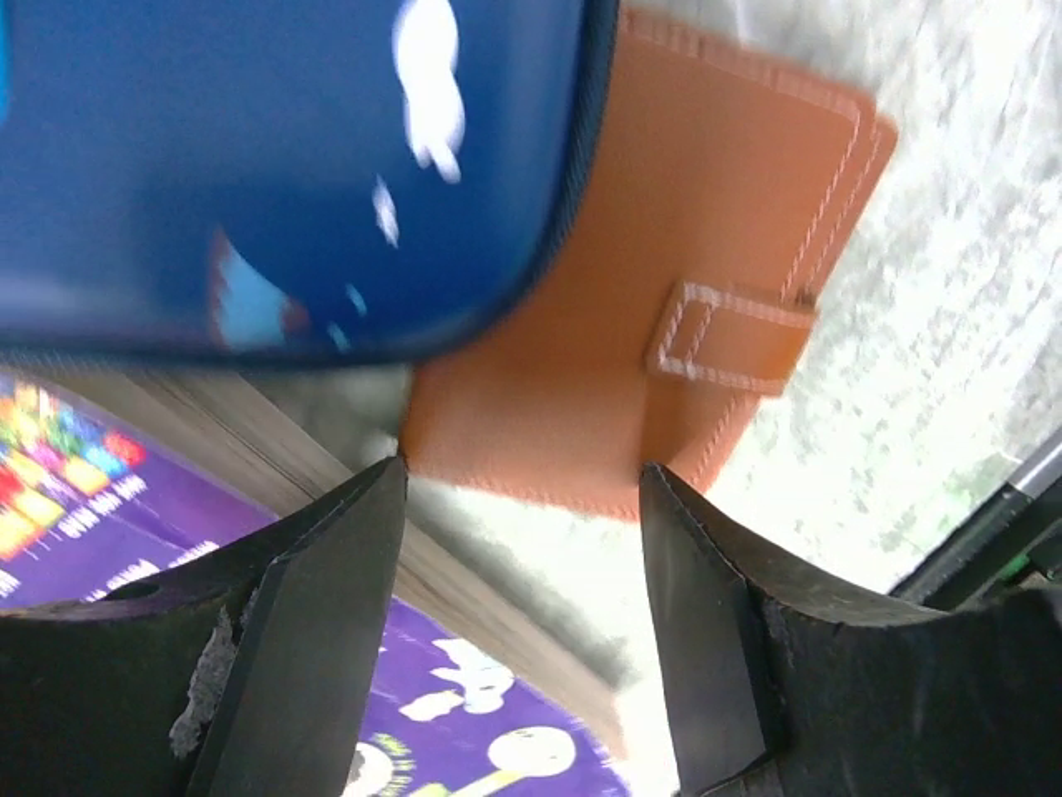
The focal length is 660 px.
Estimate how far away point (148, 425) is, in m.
0.120
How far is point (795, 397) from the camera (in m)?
0.173
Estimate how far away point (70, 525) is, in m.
0.126
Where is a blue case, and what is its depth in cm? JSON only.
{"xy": [244, 181], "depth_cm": 8.9}
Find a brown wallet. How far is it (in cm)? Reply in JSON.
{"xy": [739, 165], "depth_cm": 12.0}
